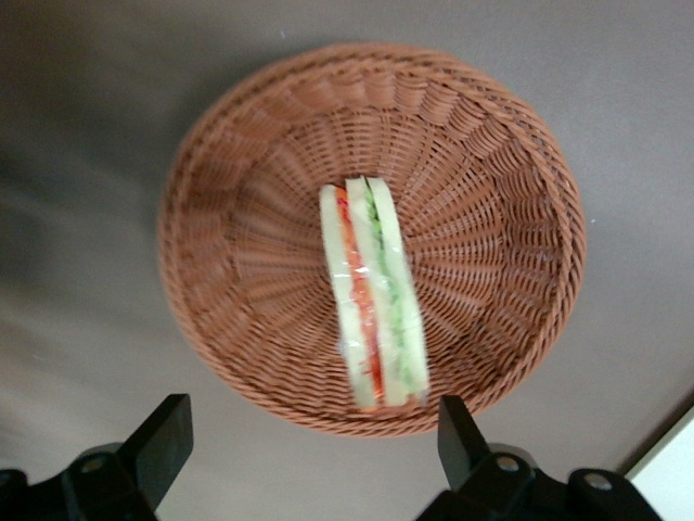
1. What would you say the width of the sandwich is? No need to be exact.
2in
2. Next: overall length of the sandwich.
1. 6in
2. 12in
1.
